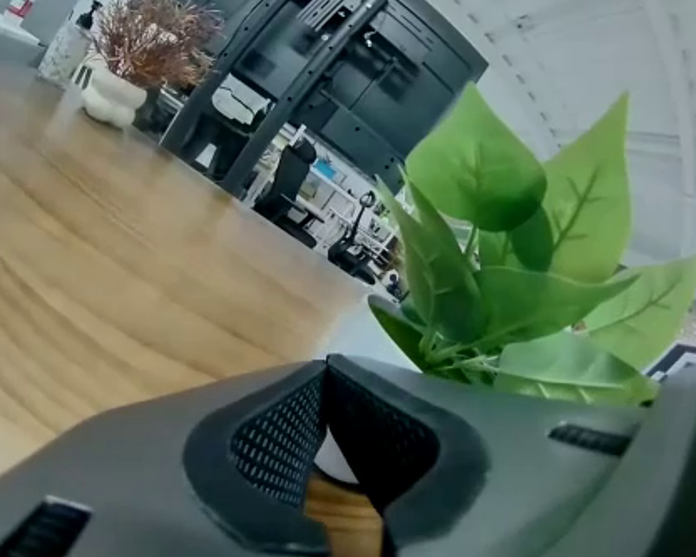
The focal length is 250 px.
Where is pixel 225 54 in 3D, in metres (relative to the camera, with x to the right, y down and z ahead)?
(-0.303, -0.558, 0.439)

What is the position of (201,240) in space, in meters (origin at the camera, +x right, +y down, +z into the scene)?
(-0.155, -0.038, 0.240)

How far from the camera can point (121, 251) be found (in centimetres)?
13.9

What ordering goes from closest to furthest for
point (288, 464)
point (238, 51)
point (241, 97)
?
point (288, 464), point (238, 51), point (241, 97)

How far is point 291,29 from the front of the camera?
1.653 feet

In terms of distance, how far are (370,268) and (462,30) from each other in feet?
7.828

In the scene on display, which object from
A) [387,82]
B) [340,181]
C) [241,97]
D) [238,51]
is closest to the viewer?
[238,51]

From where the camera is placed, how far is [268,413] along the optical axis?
72 millimetres

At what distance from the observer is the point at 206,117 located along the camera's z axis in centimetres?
125.3

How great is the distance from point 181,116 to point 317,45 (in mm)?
435

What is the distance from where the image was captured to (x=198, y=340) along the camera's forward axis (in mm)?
142

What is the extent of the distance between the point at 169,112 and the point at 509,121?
12.076 ft

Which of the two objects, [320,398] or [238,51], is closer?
[320,398]

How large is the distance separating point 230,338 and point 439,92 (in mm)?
957

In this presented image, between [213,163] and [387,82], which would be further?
[213,163]

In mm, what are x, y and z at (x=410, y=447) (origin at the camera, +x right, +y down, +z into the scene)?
(19, 52, 71)

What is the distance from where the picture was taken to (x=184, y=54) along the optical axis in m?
0.259

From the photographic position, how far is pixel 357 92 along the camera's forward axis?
65.2 centimetres

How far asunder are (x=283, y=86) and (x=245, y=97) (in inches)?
37.70

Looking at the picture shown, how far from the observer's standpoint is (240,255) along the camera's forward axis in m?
0.281

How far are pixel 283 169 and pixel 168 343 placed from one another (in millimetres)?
1968

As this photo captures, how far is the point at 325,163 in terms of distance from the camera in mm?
3131

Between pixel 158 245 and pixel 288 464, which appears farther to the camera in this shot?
pixel 158 245
